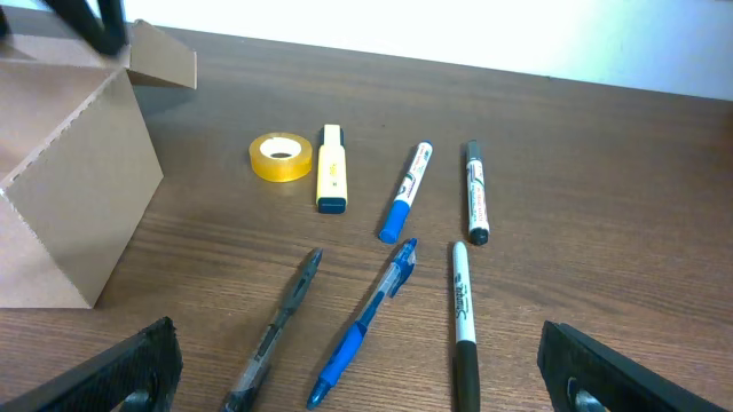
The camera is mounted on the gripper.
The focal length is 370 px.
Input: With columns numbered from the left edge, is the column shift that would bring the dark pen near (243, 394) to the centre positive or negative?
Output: Positive
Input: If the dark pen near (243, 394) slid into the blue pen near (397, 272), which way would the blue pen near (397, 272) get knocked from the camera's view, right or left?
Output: Right
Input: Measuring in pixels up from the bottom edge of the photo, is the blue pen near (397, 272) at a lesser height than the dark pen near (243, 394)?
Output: No
